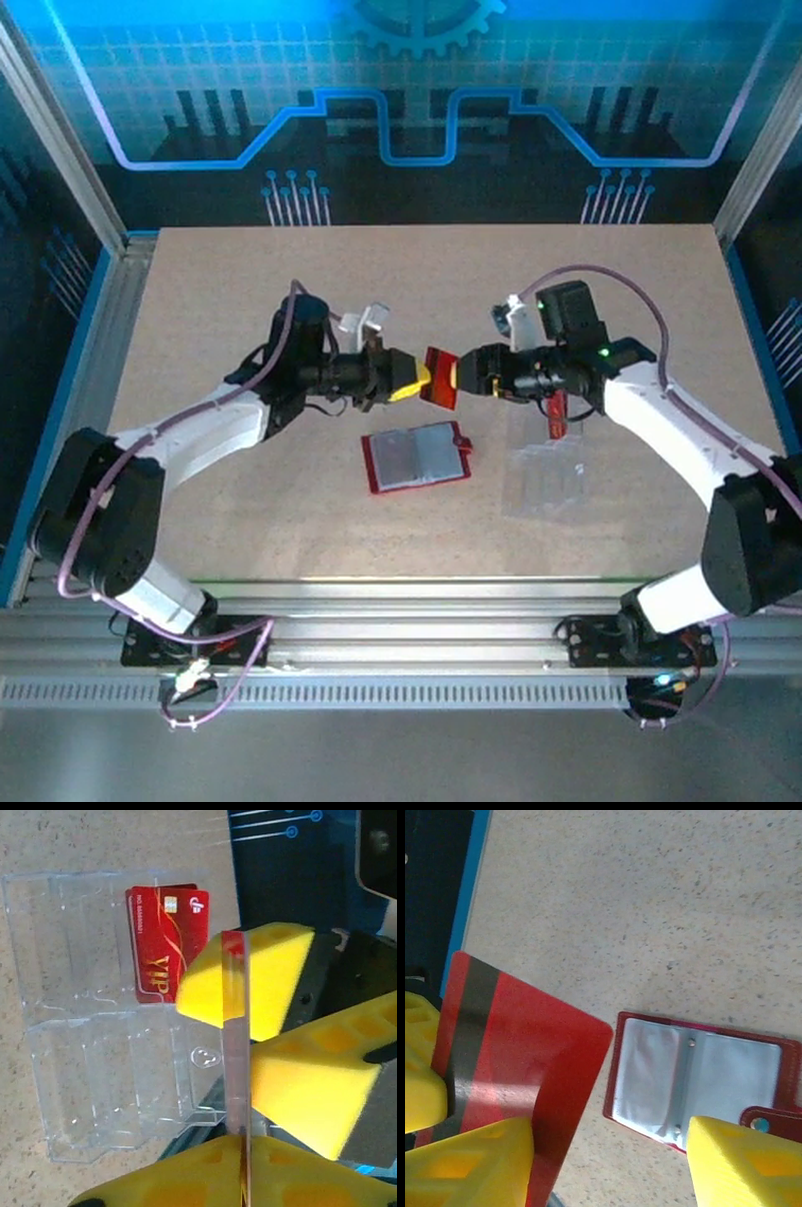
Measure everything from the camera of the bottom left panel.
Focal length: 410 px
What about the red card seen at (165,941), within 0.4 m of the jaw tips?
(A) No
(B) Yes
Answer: B
